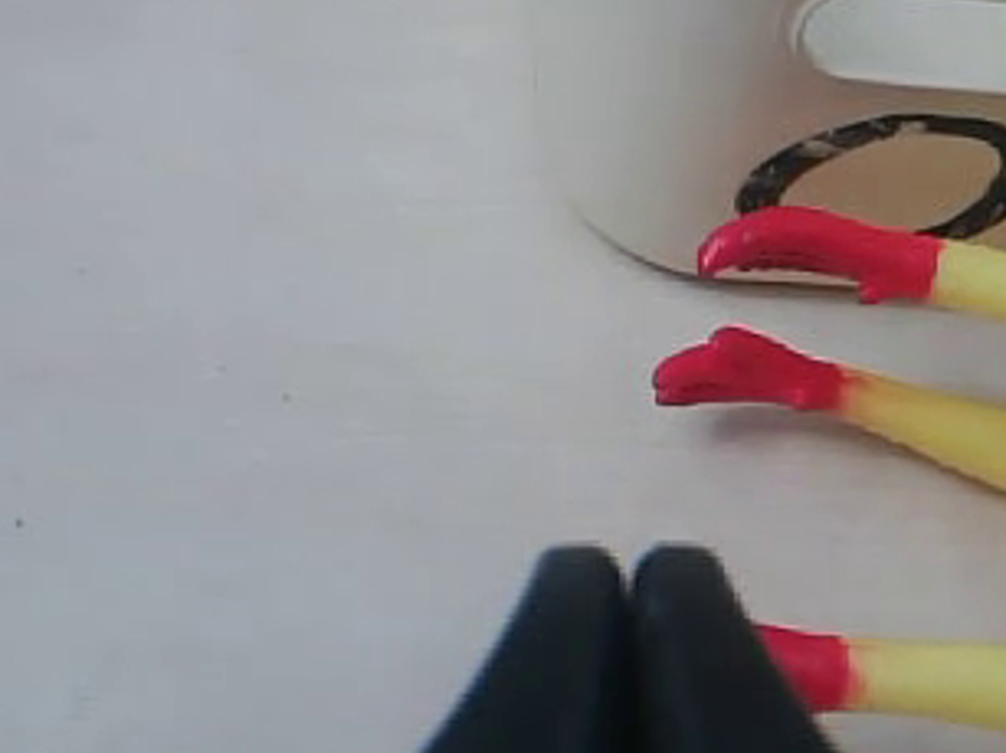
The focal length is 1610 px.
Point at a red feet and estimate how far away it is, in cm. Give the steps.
Location: (892, 263)
Edges: (715, 235), (935, 271)
Size in pixels = sqrt((935 - 715)^2 + (271 - 235)^2) = 223 px
True size ≈ 4.4 cm
Distance = focal length * true size / size in pixels = 1610 * 4.4 / 223 = 31.8 cm
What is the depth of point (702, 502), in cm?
36.5
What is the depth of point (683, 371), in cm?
35.3
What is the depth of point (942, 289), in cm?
31.5
